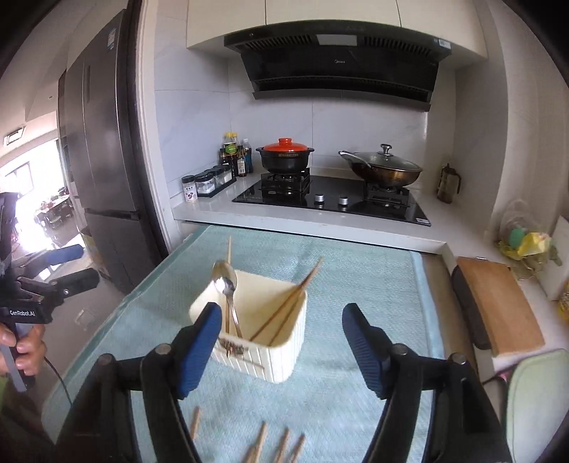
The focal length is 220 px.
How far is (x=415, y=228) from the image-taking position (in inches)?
25.00

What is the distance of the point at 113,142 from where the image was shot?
0.672m

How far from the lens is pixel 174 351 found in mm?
73

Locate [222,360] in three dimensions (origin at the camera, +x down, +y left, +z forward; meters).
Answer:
(0.203, 0.104, 0.341)

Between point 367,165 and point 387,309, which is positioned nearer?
point 387,309

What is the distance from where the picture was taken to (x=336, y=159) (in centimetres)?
109.0

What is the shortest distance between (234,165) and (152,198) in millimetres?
526

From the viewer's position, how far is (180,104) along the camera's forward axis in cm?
72.1

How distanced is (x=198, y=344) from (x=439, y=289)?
617mm

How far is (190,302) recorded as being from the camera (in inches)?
19.14

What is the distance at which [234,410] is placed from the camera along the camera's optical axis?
27.6 centimetres

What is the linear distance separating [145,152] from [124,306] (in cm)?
55.0

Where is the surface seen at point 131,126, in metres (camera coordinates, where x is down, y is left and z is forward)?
(-0.457, 0.570, 0.596)

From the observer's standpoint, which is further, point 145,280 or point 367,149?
point 367,149

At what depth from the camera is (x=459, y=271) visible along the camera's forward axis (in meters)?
0.438

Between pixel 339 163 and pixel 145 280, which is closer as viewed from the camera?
pixel 145 280

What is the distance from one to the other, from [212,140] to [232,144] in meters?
0.113
